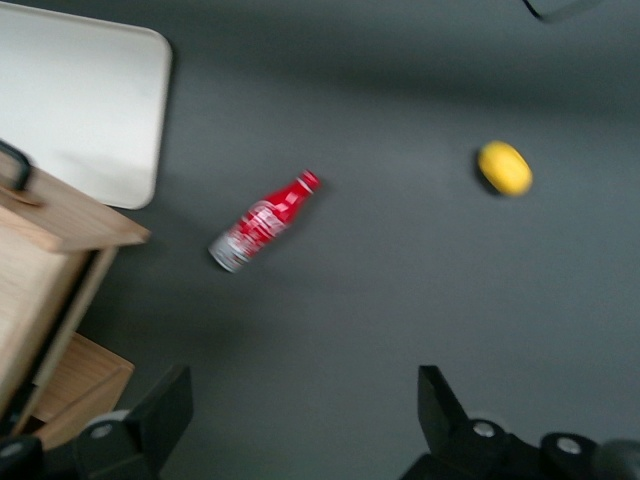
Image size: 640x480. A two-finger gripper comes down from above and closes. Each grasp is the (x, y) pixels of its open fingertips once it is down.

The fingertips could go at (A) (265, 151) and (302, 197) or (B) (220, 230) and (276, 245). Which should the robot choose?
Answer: B

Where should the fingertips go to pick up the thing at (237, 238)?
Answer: [[252, 201], [284, 237]]

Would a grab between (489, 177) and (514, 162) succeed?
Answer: No

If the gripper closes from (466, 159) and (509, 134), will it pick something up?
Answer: No

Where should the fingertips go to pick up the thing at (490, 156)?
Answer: [[478, 186], [525, 153]]

